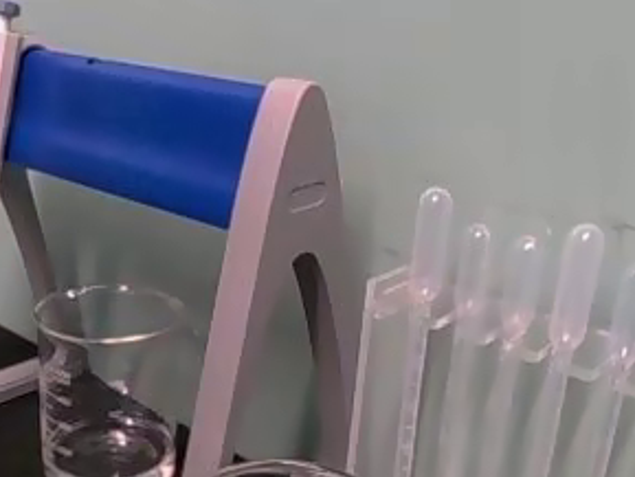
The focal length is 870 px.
From the camera's point of view, which is nearer: point column 442, row 45 or point column 97, row 51?
point column 442, row 45
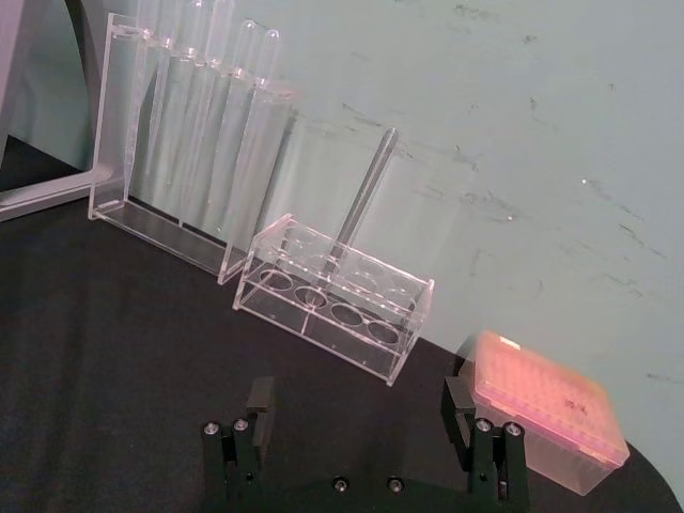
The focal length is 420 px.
From the camera's point of view, which is nearer: point column 388, row 467 or point column 328, row 280?
point column 388, row 467
